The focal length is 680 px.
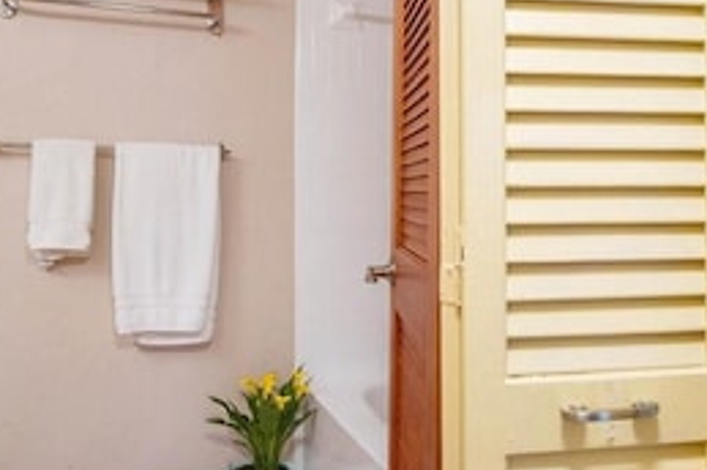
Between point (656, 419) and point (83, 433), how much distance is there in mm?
2273

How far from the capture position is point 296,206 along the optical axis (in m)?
2.75

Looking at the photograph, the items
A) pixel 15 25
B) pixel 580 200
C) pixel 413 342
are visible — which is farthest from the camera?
pixel 15 25

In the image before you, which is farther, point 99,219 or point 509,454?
point 99,219

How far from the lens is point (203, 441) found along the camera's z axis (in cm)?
271

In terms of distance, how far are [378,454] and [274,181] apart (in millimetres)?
1240

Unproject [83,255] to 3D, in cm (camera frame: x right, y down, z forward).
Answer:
(-85, 6, 261)

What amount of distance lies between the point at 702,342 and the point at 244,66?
219 centimetres

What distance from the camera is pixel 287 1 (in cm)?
267

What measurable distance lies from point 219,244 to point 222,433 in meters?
0.68

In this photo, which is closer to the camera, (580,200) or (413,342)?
(580,200)

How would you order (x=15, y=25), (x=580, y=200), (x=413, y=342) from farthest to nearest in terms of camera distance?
(x=15, y=25) → (x=413, y=342) → (x=580, y=200)

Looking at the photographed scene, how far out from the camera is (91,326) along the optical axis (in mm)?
2633

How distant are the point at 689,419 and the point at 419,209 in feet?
1.83

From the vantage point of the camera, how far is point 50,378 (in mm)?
2615

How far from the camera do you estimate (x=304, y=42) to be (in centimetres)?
269

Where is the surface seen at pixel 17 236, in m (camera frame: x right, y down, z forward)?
(-1.03, -0.01, 2.58)

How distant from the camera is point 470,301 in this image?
0.78m

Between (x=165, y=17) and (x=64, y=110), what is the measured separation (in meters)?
0.45

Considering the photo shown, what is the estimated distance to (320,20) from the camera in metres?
2.70

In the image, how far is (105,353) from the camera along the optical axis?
2.64 m

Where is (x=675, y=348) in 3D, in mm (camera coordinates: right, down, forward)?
(395, 141, 773)

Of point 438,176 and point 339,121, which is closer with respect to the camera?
point 438,176
